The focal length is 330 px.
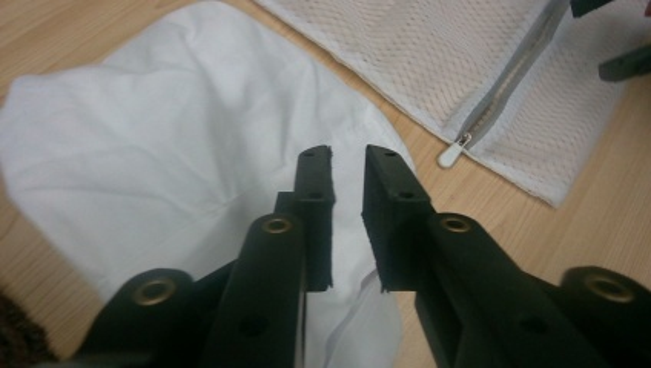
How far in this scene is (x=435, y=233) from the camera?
2.81 inches

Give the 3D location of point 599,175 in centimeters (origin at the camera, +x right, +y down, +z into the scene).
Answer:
(21.0, -0.7, 25.4)

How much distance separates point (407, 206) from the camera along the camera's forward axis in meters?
0.080

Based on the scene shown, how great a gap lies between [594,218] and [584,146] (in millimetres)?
58

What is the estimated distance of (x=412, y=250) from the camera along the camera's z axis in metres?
0.082

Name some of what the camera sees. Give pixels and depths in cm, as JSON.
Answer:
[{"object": "crumpled white cloth", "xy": [154, 138], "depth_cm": 20.3}]

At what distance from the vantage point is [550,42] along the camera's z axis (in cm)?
28.5

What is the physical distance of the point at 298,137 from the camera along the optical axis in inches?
8.79

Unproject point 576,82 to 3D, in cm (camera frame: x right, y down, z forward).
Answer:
(21.1, -8.6, 27.8)

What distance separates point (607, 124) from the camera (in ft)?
0.888

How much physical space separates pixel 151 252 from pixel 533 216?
0.252 meters

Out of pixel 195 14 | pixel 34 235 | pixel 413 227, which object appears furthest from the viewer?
pixel 195 14

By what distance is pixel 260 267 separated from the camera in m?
0.063

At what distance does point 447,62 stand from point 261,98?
0.495ft

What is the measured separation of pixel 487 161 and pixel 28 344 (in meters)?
0.291

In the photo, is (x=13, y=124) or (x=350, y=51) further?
(x=350, y=51)

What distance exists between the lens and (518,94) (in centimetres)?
26.6

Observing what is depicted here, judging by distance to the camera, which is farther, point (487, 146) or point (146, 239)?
point (487, 146)
